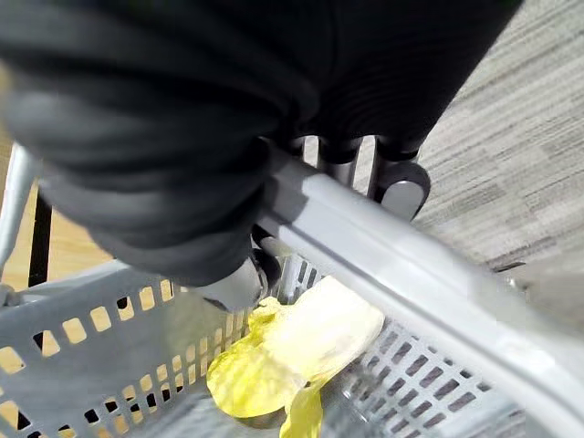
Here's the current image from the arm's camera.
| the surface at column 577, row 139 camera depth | 522mm |
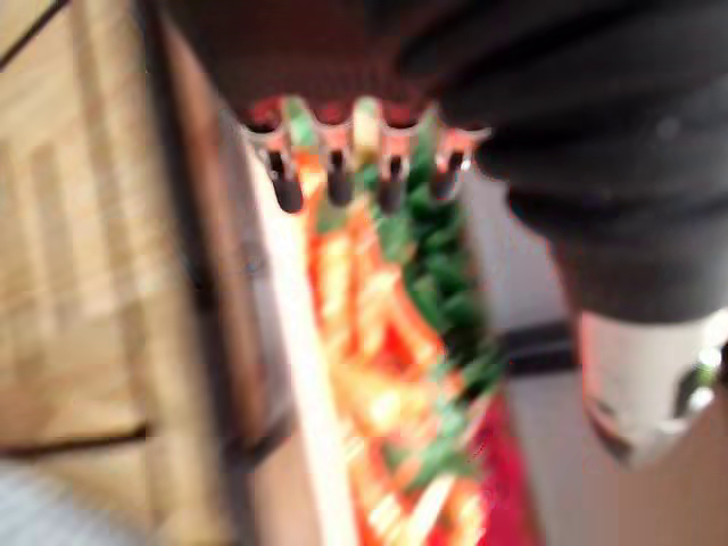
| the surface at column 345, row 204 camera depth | 145mm |
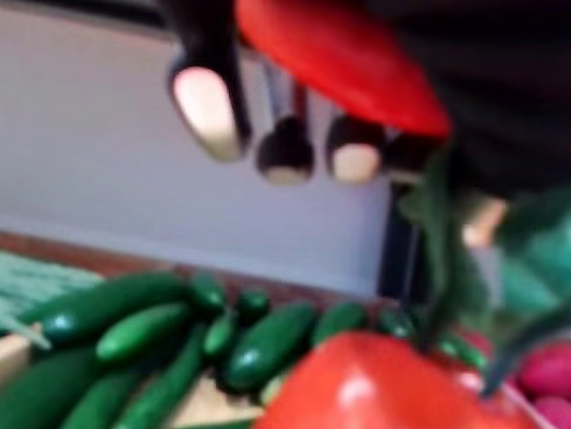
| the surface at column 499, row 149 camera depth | 67mm |
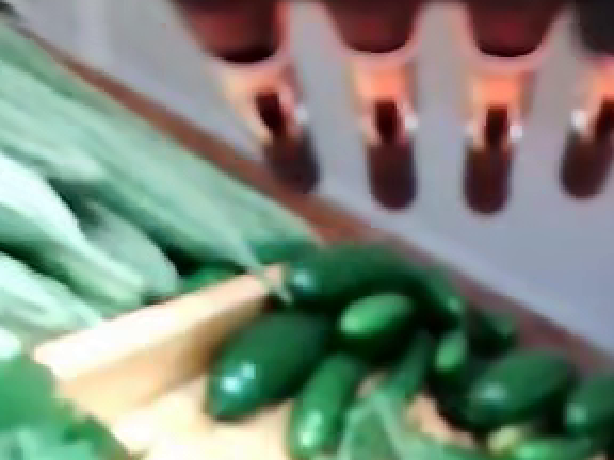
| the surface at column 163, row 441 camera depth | 286mm |
